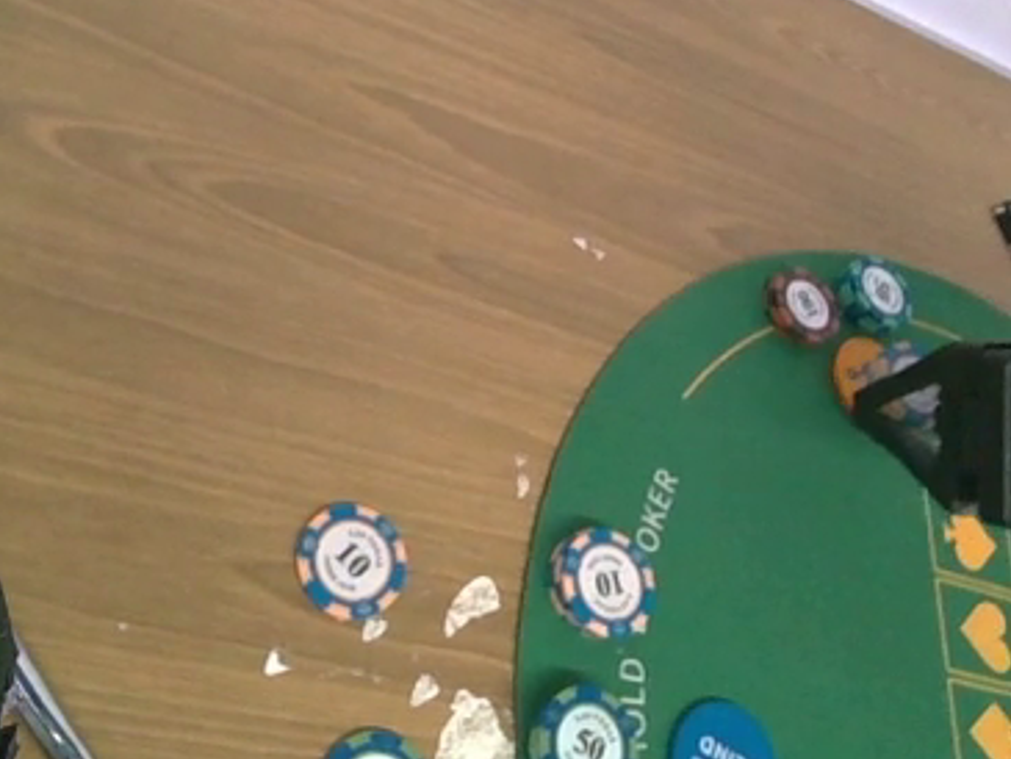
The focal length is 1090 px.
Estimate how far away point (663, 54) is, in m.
0.590
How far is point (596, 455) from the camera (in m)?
0.447
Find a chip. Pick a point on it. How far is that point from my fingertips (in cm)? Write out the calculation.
Where the fingertips would meet: at (511, 650), depth ≈ 9.5 cm
Chip: at (350, 547), depth ≈ 37.9 cm
Ahead = object depth - fingertip depth = 37.9 - 9.5 = 28.4 cm
Right of the fingertips ≈ -5.4 cm
Down from the fingertips ≈ 6.6 cm
Distance = sqrt(ahead^2 + right^2 + down^2) = sqrt(28.4^2 + (-5.4)^2 + 6.6^2) = 29.7 cm
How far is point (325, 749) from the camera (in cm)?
34.7
